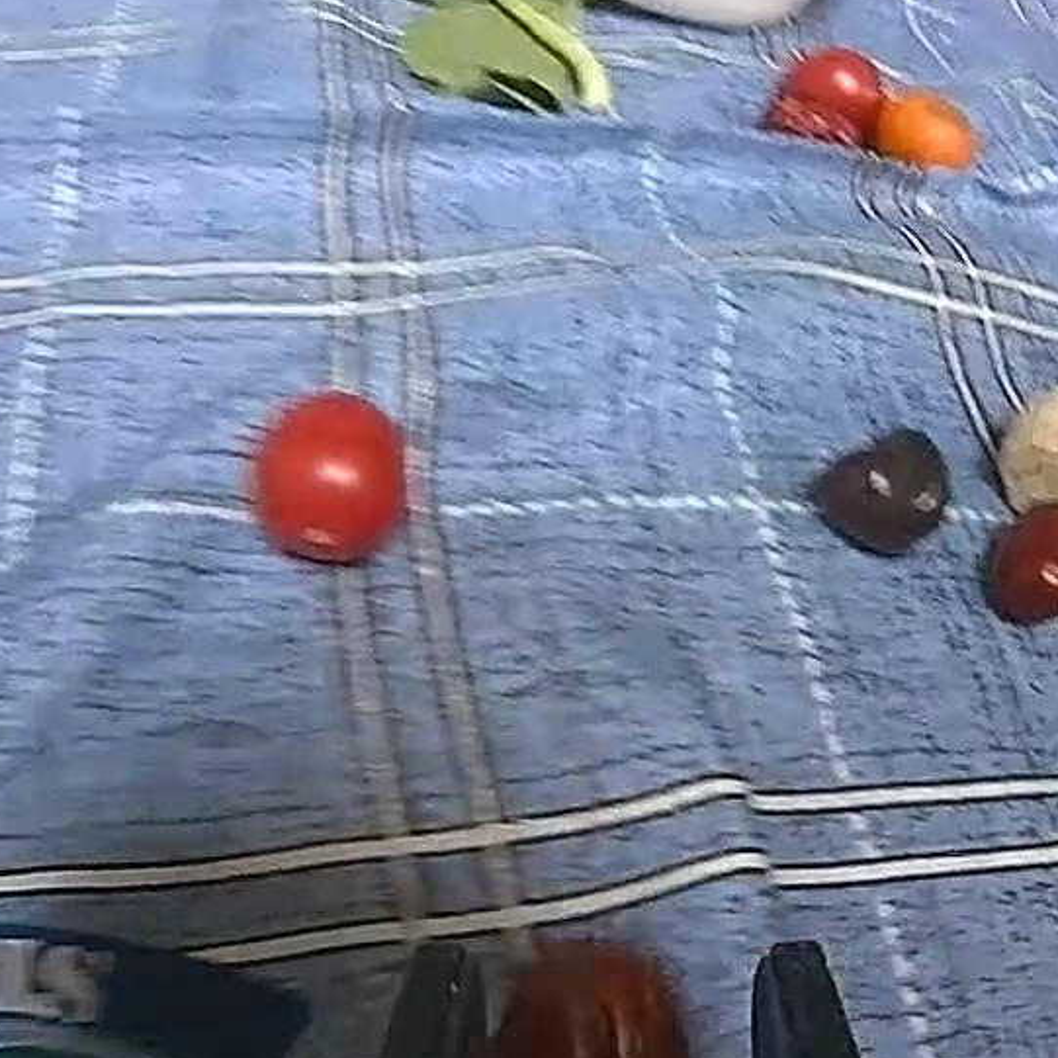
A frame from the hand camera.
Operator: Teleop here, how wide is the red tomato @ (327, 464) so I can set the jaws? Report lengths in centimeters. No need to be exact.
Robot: 3
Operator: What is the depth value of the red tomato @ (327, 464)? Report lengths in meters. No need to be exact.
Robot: 0.20
